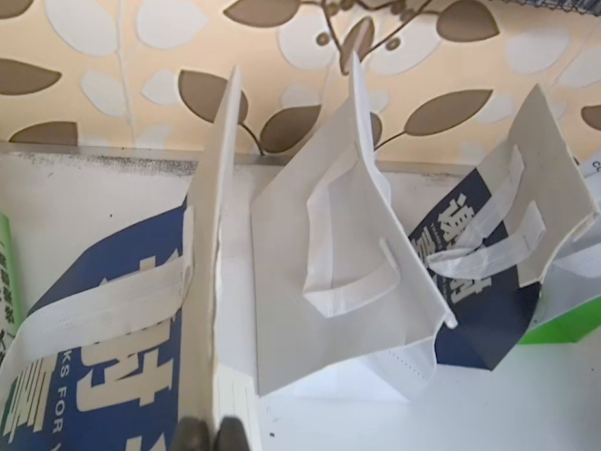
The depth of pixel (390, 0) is 51 centimetres.
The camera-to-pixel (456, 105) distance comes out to 66 centimetres.
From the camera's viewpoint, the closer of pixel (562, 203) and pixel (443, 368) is pixel (562, 203).
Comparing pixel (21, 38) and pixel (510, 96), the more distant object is pixel (510, 96).
